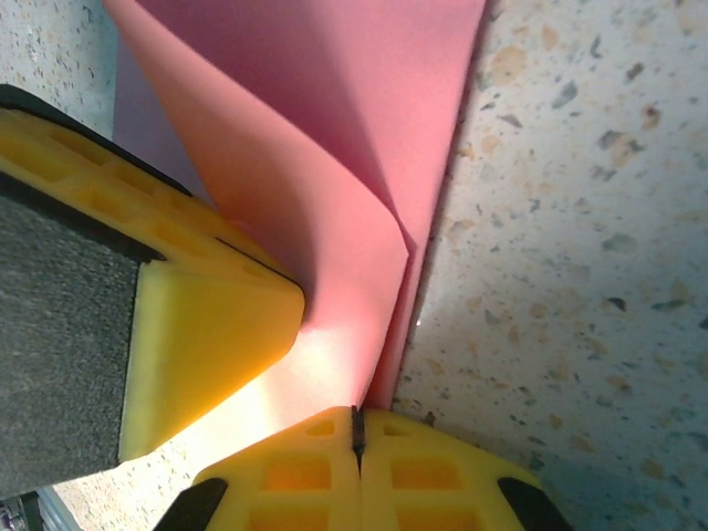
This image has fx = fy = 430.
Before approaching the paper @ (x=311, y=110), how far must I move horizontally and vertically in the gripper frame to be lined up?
Shift 10 mm left and 63 mm up.

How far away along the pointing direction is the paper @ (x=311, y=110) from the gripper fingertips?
16 mm more.

